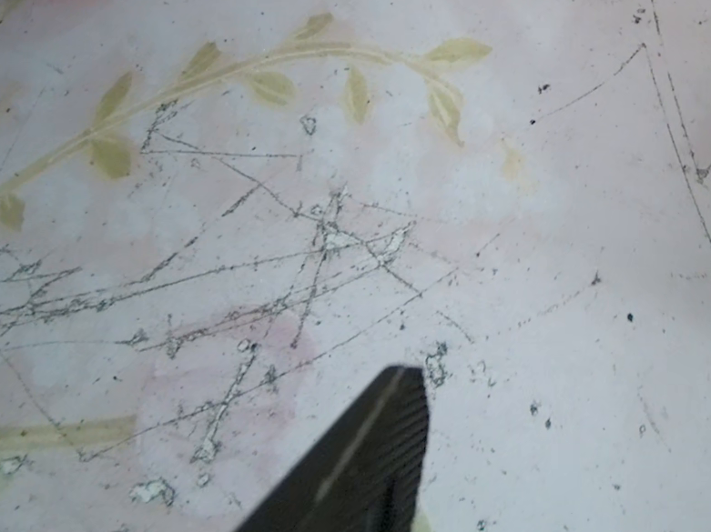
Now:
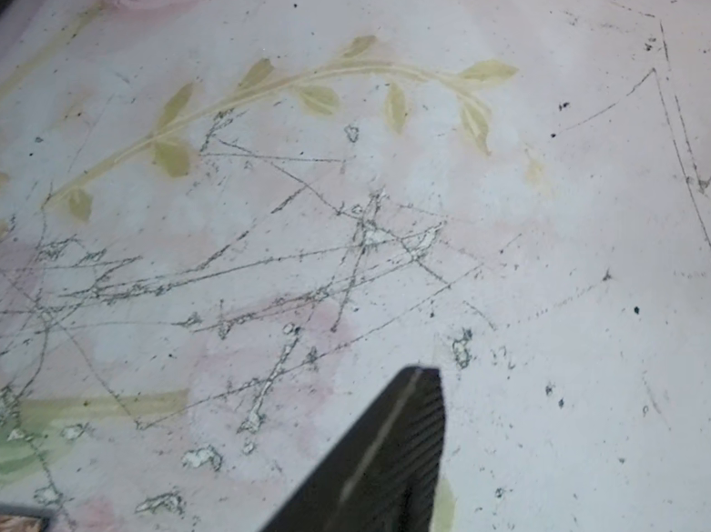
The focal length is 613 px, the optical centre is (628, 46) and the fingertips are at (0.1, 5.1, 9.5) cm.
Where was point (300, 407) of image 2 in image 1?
[258, 433]
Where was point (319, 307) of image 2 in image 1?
[278, 321]
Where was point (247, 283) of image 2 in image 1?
[197, 295]
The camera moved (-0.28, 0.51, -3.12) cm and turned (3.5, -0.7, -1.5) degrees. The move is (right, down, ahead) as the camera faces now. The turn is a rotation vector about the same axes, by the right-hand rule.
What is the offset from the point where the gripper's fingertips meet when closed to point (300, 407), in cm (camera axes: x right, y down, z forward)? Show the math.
Match in image 1: (258, 433)
Lens distortion: small
With the camera's turn undone = (258, 433) rotated by (-3.5, 0.7, 1.5) degrees = (242, 474)
Disparity in y = 474 - 407 = 67 px
Pixels from centre = 474 - 46 = 428 px
Depth = (focal length × move down - pixels from centre × move ahead) / disparity = (613 × 0.51 - 428 × (-3.12)) / 67 = (312.63 - (-1335.36)) / 67 = 1647.99 / 67 = 24.6 cm
Right of the camera ≈ -13.2 cm
Down from the camera ≈ 13.6 cm
Offset = (right, down, depth) - fingertips = (-13.2, 13.6, 24.6) - (0.1, 5.1, 9.5) = (-13.3, 8.5, 15.1) cm
Is that point where the fingertips would close? no
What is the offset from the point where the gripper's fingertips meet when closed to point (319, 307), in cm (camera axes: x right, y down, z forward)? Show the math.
Match in image 1: (278, 321)
Lens distortion: small
With the camera's turn undone = (278, 321) rotated by (-3.5, 0.7, 1.5) degrees = (270, 356)
Disparity in x = 270 - 319 = -49 px
Pixels from centre = 270 - 628 = -358 px
Depth = (focal length × move right - pixels from centre × move ahead) / disparity = (613 × (-0.28) - (-358) × (-3.12)) / (-49) = (-171.64 - 1116.96) / (-49) = -1288.6 / (-49) = 26.3 cm
Right of the camera ≈ -13.3 cm
Down from the camera ≈ 10.5 cm
Offset = (right, down, depth) - fingertips = (-13.3, 10.5, 26.3) - (0.1, 5.1, 9.5) = (-13.4, 5.4, 16.8) cm
Is that point where the fingertips would close? no
